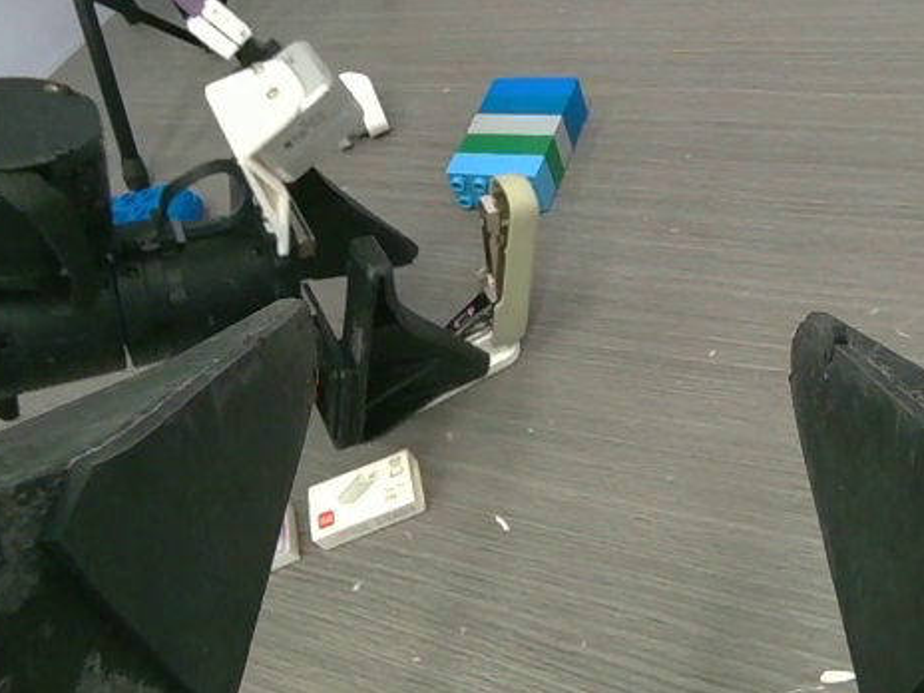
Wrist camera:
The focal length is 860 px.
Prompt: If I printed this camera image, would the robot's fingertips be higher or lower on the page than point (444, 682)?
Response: higher

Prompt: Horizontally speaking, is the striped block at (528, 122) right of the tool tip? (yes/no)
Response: no

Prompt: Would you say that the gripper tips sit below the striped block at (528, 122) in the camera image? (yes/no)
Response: yes

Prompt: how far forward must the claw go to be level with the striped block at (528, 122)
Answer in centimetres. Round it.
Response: 33

